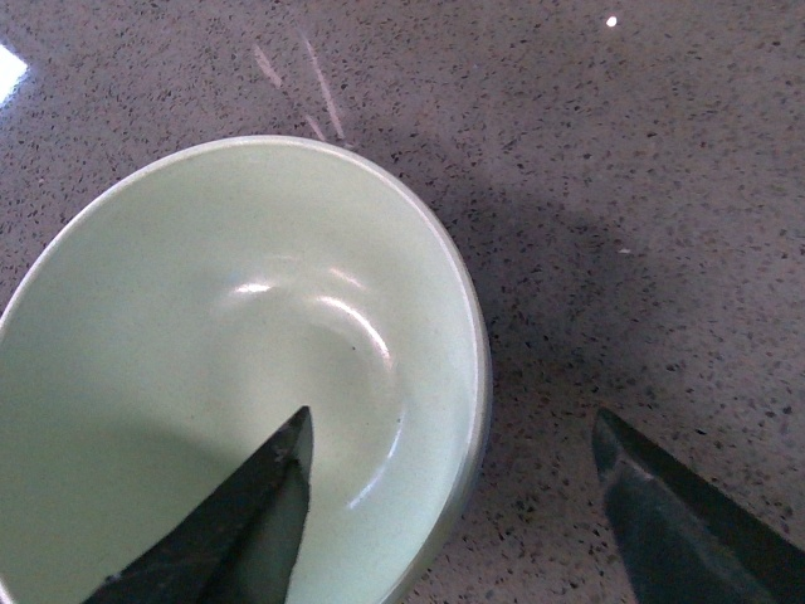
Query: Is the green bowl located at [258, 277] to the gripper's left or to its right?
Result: Left
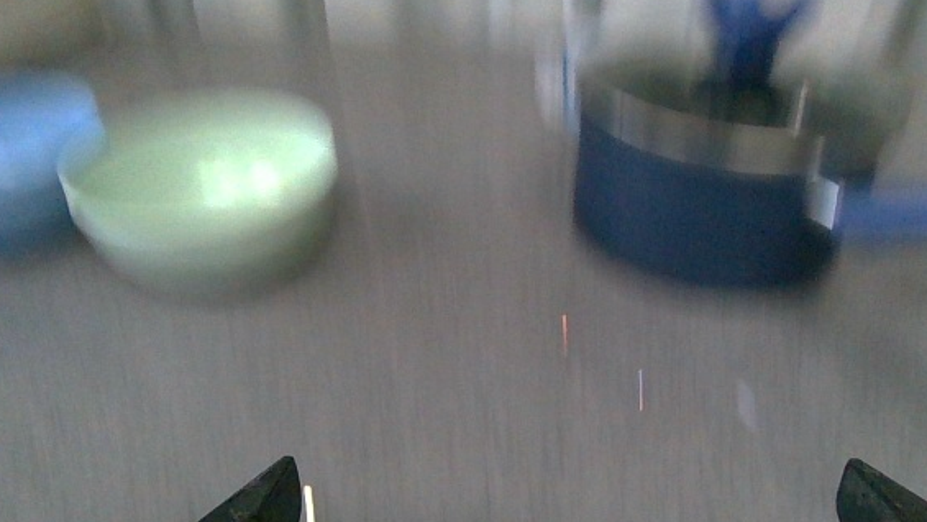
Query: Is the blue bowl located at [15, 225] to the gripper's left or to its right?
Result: Left
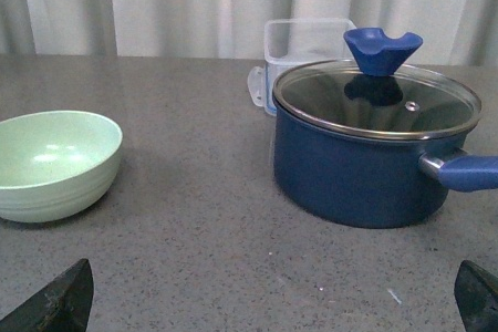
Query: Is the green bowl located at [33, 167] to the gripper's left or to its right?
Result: Left
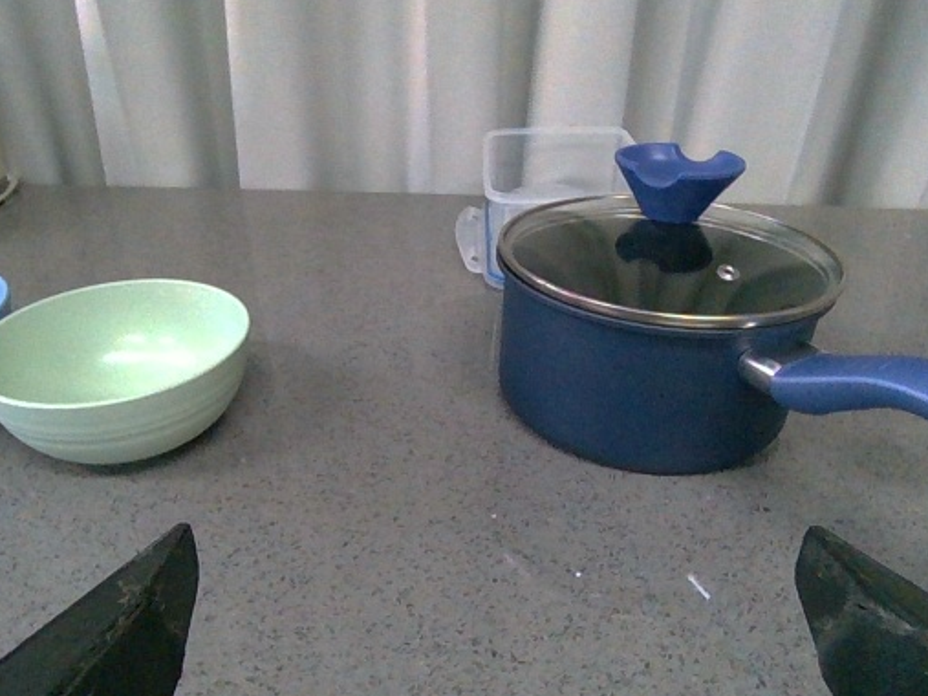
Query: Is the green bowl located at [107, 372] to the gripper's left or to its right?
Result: Left
